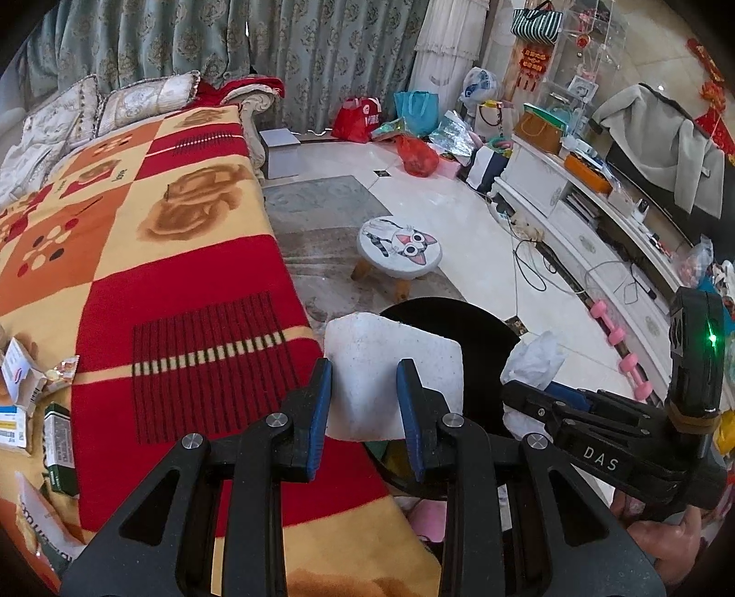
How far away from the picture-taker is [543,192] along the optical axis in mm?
1229

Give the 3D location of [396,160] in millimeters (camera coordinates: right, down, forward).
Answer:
(217, -924, 1711)

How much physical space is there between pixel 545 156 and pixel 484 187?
1.675 feet

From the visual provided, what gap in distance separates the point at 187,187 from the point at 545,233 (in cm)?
157.6

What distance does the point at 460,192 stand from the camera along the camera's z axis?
1.58m

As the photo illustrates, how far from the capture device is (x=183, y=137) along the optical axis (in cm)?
49.2

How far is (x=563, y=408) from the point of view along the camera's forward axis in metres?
0.12

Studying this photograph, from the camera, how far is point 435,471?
0.208 feet

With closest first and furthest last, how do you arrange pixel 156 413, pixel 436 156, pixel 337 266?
pixel 156 413 < pixel 337 266 < pixel 436 156

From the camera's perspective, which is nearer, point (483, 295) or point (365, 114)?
point (483, 295)

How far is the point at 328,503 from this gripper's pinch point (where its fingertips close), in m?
0.10

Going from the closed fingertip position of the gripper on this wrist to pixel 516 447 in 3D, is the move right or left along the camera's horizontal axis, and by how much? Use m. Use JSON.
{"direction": "right", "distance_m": 0.046}

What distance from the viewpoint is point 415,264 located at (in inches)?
31.53

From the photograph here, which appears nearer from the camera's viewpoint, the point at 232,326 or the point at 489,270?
the point at 232,326

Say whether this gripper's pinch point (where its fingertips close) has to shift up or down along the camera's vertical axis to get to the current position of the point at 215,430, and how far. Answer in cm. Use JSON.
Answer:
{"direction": "down", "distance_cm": 5.5}

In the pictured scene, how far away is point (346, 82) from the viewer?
5.463 feet

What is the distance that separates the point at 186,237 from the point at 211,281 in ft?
0.28

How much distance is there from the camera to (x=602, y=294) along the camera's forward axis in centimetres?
102.8

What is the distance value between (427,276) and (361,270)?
25.8cm

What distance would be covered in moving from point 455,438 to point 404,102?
88.38 inches

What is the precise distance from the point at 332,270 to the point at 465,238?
684mm

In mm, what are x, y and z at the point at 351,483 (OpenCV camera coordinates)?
(-8, 120, 157)

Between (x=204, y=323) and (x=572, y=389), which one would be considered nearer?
(x=572, y=389)

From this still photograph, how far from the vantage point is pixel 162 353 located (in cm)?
18.7

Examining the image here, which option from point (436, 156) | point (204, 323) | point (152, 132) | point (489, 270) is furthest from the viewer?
point (436, 156)

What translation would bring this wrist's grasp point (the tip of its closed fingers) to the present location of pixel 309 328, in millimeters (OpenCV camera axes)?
(-46, -12, 105)

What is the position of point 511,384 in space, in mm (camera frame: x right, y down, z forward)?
(101, 58, 170)
